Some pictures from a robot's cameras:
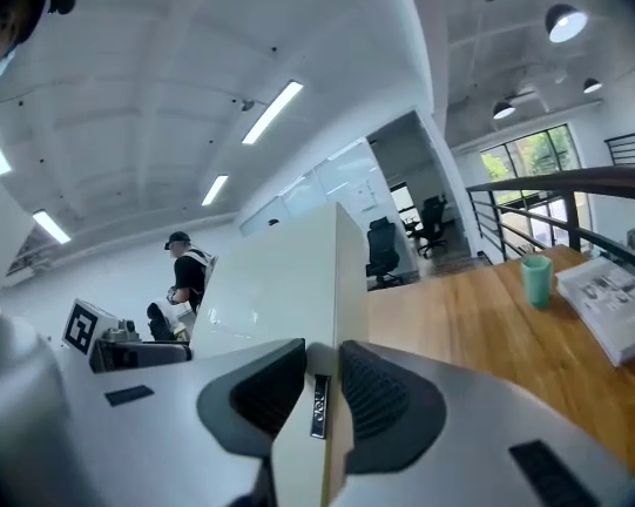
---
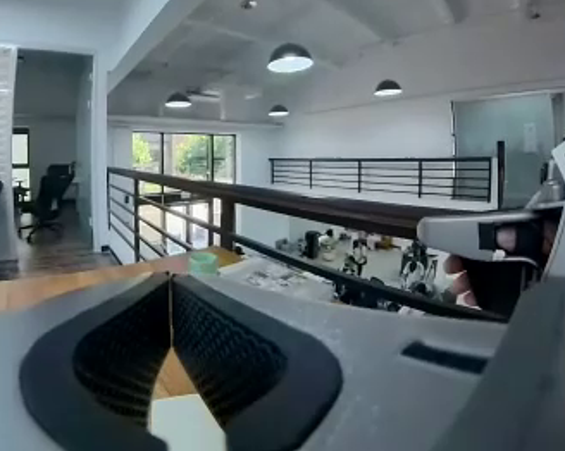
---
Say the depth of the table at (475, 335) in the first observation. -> 0.9 feet
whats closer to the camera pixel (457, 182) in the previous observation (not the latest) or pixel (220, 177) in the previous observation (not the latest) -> pixel (457, 182) in the previous observation (not the latest)
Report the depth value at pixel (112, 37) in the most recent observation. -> 6.4 feet
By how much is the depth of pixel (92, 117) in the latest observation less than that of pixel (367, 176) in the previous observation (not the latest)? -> 2.0 feet
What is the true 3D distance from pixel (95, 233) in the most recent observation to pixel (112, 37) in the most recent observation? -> 7.7 feet
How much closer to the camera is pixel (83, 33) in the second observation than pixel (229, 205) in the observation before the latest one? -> 10.3 feet
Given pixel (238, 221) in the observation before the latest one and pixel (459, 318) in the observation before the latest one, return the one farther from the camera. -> pixel (238, 221) in the observation before the latest one
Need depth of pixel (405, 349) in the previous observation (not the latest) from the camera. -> 1.2 feet
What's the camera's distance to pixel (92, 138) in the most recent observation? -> 7.0 feet
